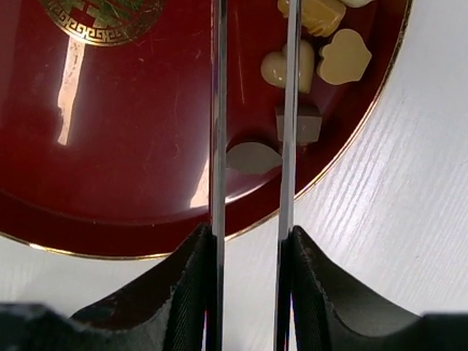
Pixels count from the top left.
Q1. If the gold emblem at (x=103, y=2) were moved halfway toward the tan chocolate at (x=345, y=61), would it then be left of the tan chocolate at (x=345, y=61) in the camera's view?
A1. Yes

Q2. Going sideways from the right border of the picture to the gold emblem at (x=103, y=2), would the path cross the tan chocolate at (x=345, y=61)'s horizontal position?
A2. Yes

